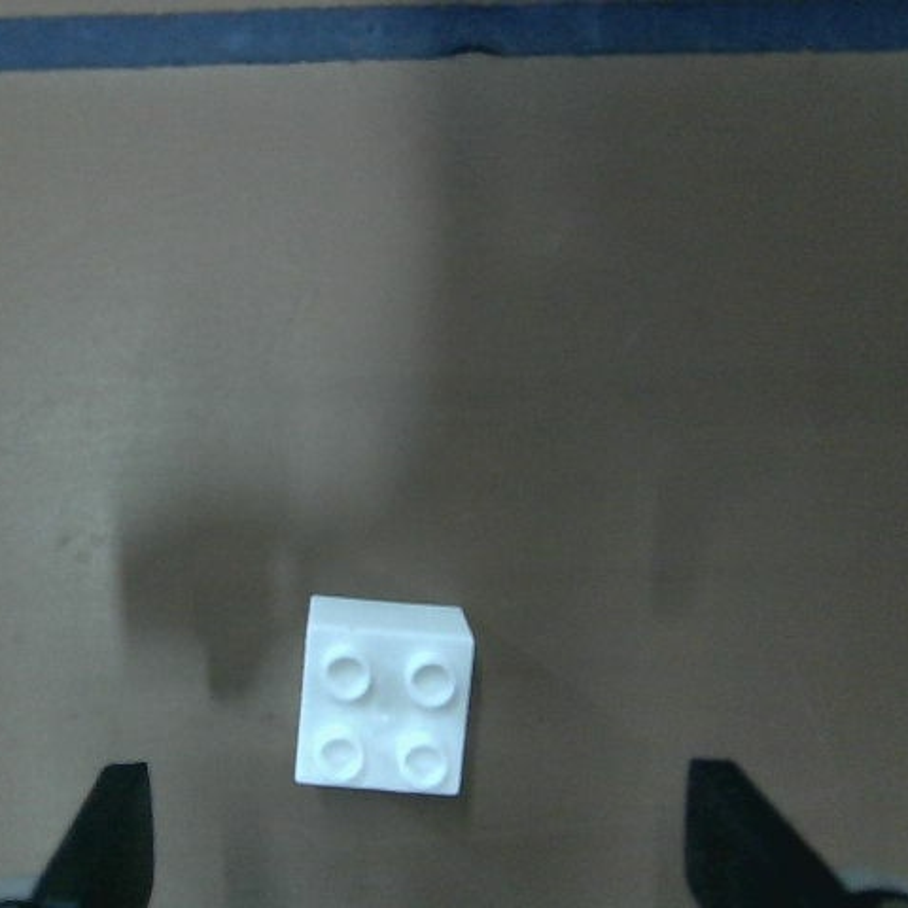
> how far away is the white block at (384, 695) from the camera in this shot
From the viewpoint of this photo, the white block at (384, 695) is 0.167 m away.
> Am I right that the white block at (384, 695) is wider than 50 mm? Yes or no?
no
